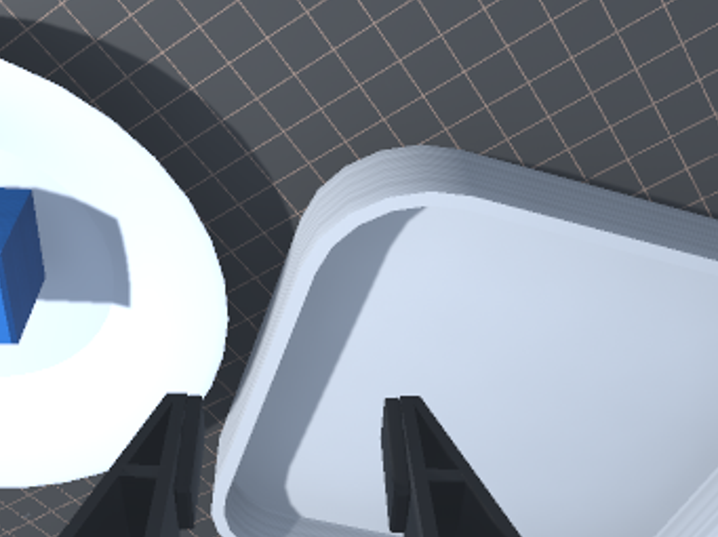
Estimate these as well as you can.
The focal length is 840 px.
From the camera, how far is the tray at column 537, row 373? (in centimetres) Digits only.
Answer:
28.9
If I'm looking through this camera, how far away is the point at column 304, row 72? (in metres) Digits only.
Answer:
0.219
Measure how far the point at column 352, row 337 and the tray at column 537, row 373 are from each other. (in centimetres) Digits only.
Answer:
6.4
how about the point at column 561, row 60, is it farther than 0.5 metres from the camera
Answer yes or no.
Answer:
no
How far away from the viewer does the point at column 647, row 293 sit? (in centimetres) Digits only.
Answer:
27.0
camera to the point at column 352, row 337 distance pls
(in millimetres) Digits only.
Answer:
275
